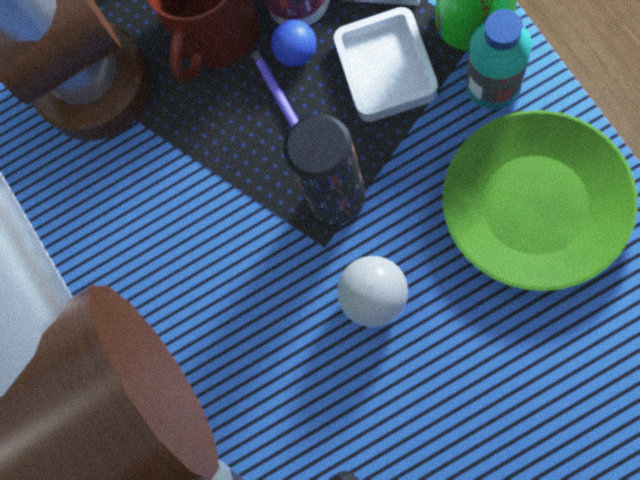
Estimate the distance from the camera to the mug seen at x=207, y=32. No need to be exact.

70 cm.

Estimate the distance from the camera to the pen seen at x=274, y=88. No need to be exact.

74 cm.

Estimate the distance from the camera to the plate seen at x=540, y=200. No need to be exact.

68 cm.

